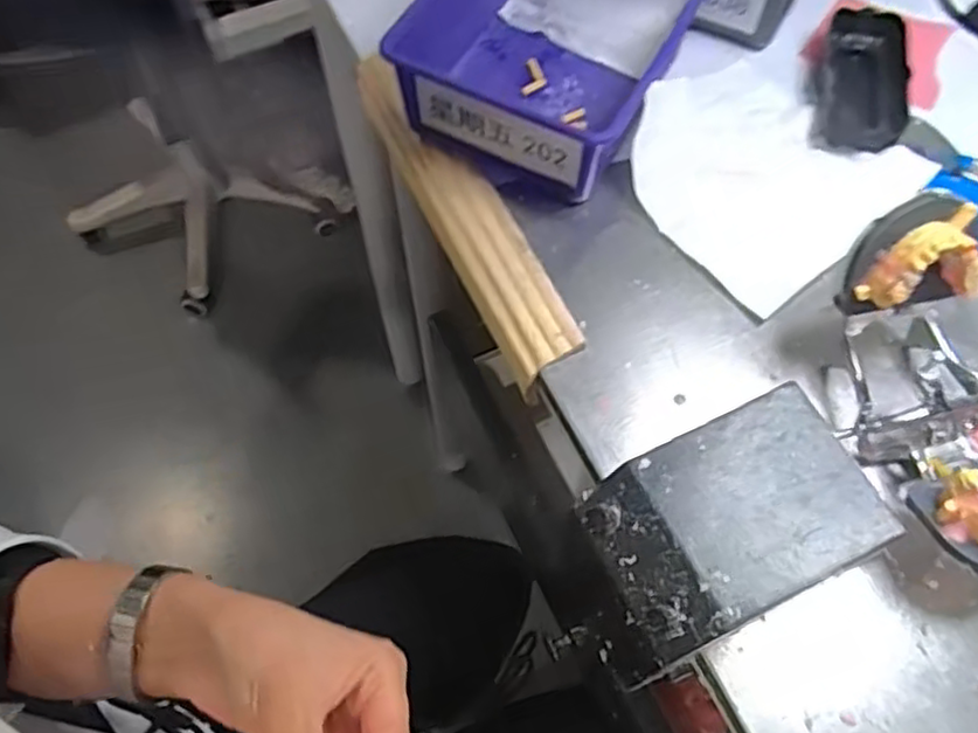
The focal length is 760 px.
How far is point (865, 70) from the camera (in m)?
0.500
